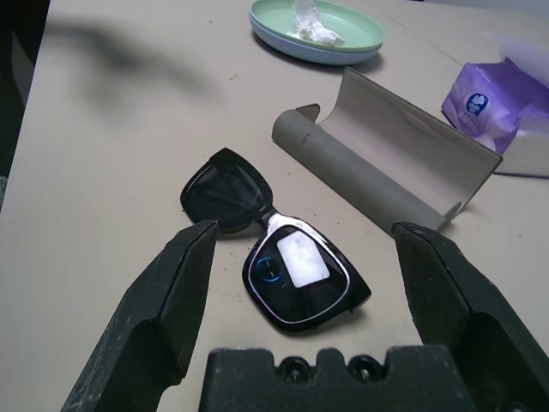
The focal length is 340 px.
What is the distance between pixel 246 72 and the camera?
371 millimetres

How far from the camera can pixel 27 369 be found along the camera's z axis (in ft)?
0.443

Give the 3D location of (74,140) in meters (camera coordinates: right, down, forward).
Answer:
(-0.140, -0.047, 0.237)

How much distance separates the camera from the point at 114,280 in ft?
0.558

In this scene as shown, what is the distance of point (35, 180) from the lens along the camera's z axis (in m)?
0.204

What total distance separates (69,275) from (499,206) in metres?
0.319

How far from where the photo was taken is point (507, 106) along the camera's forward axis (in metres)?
0.308

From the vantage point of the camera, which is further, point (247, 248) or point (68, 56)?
point (68, 56)

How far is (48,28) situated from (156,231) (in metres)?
0.305

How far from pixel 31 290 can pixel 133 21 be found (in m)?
0.370

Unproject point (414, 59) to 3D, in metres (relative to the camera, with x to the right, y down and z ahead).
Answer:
(0.218, -0.222, 0.507)

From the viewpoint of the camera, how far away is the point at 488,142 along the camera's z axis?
317mm

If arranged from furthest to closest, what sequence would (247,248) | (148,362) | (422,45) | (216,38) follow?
(422,45) > (216,38) > (247,248) > (148,362)

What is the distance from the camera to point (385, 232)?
234 millimetres

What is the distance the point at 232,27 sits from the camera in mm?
462

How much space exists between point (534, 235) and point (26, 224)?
0.352 metres

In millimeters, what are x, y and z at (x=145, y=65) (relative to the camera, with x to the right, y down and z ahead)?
(-127, -141, 337)

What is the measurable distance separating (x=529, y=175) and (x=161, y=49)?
15.88 inches

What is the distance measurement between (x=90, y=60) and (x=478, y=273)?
365mm

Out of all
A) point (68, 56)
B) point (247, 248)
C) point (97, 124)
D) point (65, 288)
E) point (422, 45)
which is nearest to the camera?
point (65, 288)

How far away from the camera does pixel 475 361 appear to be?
7.8cm

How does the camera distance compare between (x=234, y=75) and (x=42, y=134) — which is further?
(x=234, y=75)

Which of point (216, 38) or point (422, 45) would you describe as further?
point (422, 45)
